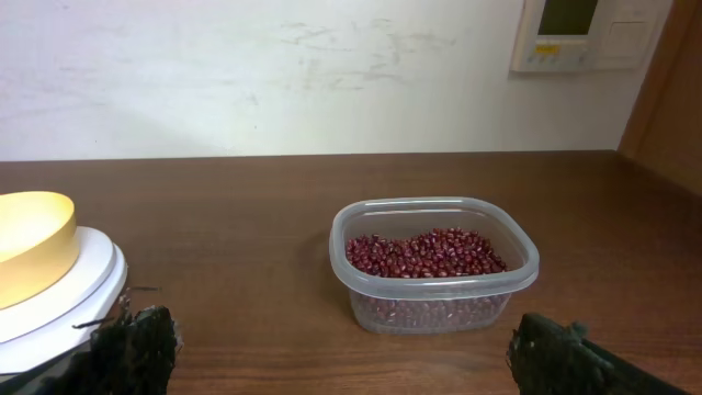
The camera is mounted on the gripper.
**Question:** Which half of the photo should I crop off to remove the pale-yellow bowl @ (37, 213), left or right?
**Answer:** left

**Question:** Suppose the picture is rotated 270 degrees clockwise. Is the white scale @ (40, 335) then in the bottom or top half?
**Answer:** bottom

